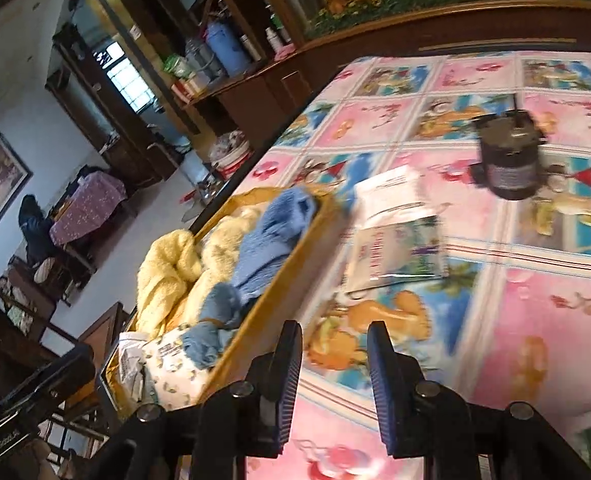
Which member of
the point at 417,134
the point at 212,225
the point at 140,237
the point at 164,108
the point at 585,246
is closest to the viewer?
the point at 585,246

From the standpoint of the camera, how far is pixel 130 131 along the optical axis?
10.460 ft

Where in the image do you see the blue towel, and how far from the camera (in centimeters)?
[266, 250], 27.8 centimeters

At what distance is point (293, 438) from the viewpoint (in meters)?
0.20

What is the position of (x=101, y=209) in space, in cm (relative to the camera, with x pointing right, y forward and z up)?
(-223.6, 309.1, 36.0)

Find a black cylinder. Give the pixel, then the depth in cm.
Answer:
[511, 163], 19.8 cm

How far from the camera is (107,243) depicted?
3.37m

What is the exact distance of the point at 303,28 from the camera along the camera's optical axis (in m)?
1.27

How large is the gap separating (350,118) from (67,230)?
3448 millimetres

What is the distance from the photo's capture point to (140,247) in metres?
2.64

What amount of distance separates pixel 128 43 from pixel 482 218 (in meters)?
2.47

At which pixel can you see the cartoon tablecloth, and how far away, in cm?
[567, 321], 14.2 cm

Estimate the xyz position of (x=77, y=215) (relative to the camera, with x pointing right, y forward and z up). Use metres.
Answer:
(-2.421, 2.846, 0.283)

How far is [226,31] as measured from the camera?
1.40 m

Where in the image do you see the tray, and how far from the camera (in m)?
(277, 301), 0.249 m

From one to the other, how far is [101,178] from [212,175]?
6.034ft

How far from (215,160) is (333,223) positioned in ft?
6.09

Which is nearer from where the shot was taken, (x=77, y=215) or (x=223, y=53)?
(x=223, y=53)

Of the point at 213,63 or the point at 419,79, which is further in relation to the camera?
the point at 213,63

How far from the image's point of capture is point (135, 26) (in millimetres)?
1537

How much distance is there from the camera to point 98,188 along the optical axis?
303.5 cm
